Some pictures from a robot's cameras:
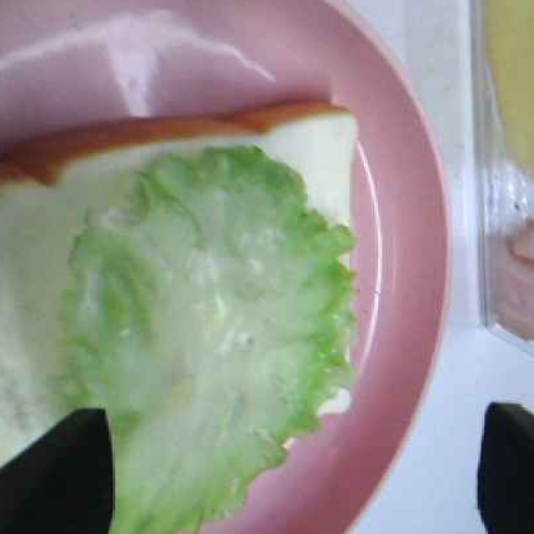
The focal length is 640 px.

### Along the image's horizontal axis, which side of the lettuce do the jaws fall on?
right

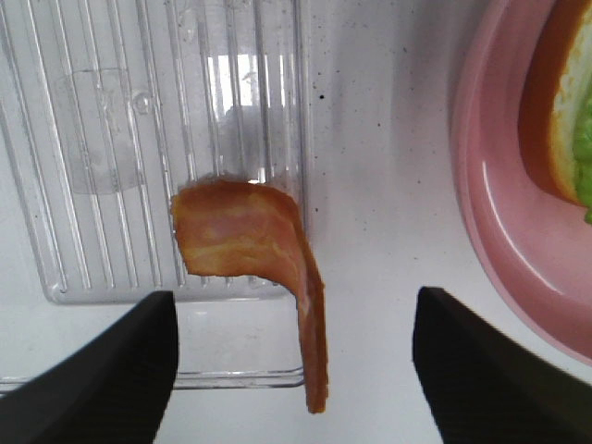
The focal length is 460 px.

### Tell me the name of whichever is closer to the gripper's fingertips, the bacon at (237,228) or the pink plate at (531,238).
bacon

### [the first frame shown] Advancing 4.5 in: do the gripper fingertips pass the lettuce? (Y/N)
Y

